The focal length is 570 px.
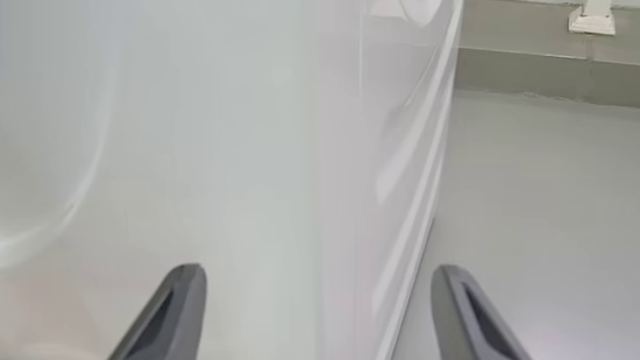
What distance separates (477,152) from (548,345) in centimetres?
32.6

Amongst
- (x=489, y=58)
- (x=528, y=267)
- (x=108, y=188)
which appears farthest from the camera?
(x=489, y=58)

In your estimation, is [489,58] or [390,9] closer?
[390,9]

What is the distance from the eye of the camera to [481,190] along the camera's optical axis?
758 millimetres

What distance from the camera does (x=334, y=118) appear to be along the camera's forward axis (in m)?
0.20

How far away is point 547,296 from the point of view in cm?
62.0

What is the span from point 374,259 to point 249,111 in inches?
6.39

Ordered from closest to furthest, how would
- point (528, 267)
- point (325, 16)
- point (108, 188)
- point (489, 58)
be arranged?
point (325, 16), point (108, 188), point (528, 267), point (489, 58)

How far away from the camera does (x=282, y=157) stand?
192 millimetres

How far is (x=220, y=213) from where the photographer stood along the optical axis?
218mm

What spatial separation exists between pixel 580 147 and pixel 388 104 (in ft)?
2.11

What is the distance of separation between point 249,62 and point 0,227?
0.22 m

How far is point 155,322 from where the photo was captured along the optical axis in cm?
8.8

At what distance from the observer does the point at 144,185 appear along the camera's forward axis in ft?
0.73

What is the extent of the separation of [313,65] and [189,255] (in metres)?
0.11

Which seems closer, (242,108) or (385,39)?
(242,108)

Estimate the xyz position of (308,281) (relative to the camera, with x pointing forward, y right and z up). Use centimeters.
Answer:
(22.5, -0.5, -4.0)

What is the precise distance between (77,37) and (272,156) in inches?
3.57

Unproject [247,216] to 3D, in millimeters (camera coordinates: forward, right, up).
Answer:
(214, -28, -14)

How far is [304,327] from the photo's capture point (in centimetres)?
24.4

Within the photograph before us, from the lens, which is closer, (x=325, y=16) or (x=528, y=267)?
(x=325, y=16)

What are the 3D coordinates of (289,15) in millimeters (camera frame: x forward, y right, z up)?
(160, -9, 46)

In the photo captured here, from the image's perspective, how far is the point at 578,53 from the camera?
888 mm
